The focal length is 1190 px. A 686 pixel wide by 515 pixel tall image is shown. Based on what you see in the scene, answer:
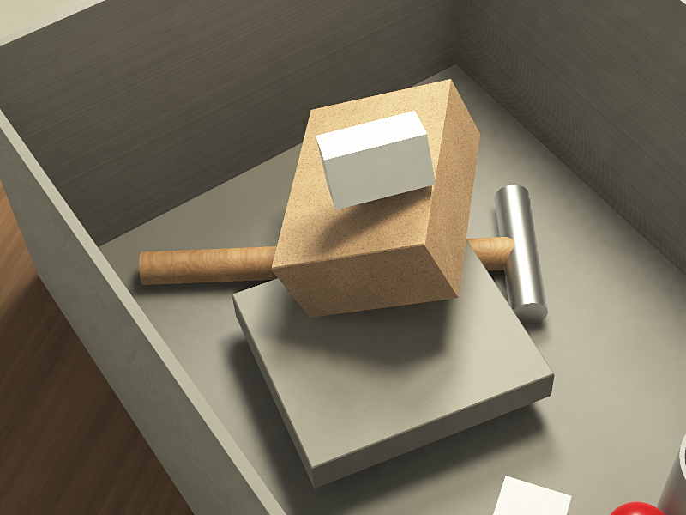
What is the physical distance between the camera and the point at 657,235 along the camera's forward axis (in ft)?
2.913

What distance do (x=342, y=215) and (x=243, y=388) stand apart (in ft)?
0.490

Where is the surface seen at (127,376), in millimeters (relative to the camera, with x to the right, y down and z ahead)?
(-134, 74, 738)

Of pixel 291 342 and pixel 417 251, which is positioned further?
pixel 291 342

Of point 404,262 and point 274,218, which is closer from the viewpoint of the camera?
point 404,262

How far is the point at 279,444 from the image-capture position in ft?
2.646

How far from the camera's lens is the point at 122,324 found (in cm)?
65.1

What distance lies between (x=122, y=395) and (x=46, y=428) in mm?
62

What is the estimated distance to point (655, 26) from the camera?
2.543 feet

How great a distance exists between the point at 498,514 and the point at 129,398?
0.249 meters

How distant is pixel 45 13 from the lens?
83.14 inches

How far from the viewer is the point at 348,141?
73.9 centimetres

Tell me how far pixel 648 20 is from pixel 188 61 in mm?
315

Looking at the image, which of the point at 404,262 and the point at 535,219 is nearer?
the point at 404,262

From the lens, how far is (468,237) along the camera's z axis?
91.0 cm

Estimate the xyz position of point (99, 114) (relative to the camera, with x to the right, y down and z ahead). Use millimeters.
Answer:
(-168, -99, 824)

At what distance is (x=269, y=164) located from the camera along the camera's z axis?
0.962m
